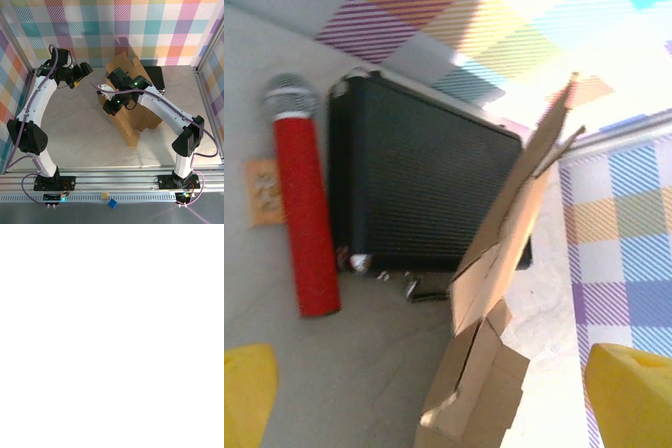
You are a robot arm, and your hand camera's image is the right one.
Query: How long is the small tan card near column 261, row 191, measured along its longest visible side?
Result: 6.1 cm
